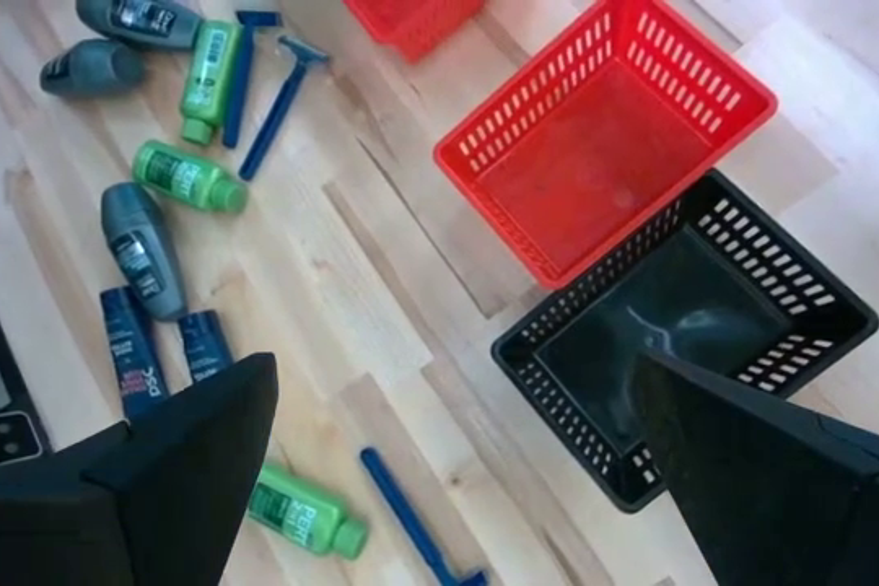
Is the black basket near 708,292 at a distance of less than 40 cm from the tips of the gripper fingers? (Y/N)
Y
From fingertips to the green tube near 202,106, what's the distance?
38.7 cm
is the gripper right of the grey oval bottle near 137,235
(Y/N)
Y
How far in the gripper's pointing direction does the grey oval bottle near 137,235 lie beyond the fingertips?
29.1 cm
